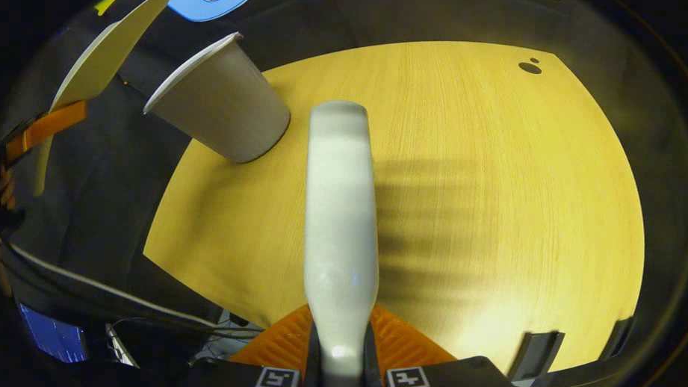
Prompt: The point at (464, 236) to the point at (469, 273), how far, in inches? Digits only.
Response: 2.0

Prompt: Distance of the point at (493, 181) from the lens, in inches? Digits only.
Response: 10.7

Prompt: Camera distance of the point at (469, 273), in inches? Digits only.
Response: 9.3

Prompt: So is the point at (225, 245) further from the camera than 10 in, would you say?
Response: Yes.

